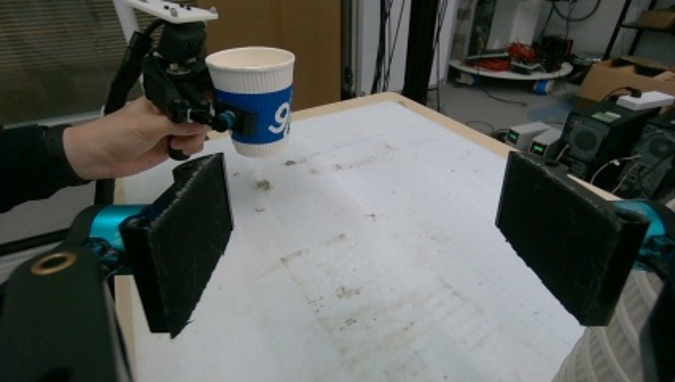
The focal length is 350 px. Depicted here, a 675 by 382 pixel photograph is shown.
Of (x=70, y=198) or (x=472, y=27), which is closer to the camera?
(x=70, y=198)

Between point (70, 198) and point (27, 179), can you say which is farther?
point (70, 198)

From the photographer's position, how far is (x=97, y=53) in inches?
79.39

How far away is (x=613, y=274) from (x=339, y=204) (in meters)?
0.36

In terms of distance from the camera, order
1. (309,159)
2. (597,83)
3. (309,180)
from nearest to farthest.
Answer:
(309,180)
(309,159)
(597,83)

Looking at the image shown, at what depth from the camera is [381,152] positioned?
0.54m

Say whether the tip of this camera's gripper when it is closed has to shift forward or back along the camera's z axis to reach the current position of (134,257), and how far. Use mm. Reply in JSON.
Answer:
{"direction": "back", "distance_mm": 46}

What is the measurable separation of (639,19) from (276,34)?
8.916ft

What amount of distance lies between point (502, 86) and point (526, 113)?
61.3 centimetres

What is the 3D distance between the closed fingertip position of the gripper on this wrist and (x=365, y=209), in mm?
310

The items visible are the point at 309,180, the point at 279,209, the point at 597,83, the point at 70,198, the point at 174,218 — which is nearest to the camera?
the point at 174,218

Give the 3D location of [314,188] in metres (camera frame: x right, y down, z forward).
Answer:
(-0.031, -0.003, 0.459)

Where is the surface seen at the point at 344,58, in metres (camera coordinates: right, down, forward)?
(0.044, -0.824, 2.150)

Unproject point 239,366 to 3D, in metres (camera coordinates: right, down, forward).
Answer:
(-0.075, 0.134, 0.262)

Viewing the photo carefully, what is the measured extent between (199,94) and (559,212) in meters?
0.31

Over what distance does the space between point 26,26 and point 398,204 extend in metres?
2.38

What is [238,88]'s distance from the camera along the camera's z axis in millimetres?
300

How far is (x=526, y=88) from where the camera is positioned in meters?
2.89

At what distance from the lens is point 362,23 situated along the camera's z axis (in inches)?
77.04

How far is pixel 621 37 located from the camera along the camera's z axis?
2832 millimetres

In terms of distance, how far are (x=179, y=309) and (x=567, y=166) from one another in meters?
1.79

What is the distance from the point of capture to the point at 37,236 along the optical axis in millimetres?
1386

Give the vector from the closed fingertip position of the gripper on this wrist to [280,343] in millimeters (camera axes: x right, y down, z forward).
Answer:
(-54, 116, 165)

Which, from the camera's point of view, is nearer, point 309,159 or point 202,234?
point 202,234

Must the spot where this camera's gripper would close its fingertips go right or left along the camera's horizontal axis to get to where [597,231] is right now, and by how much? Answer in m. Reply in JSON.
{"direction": "right", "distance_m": 0.045}

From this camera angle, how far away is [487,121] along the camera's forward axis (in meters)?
2.35

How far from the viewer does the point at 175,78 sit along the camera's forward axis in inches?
12.74
